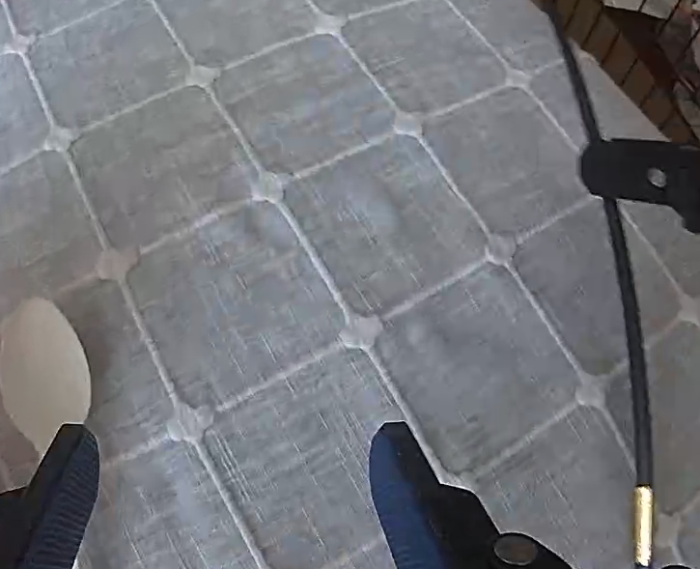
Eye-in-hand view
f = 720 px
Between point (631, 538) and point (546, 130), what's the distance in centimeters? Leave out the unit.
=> 19
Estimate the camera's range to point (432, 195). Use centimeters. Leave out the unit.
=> 25
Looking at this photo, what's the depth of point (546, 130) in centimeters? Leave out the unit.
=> 28
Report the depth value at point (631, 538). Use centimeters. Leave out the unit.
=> 21
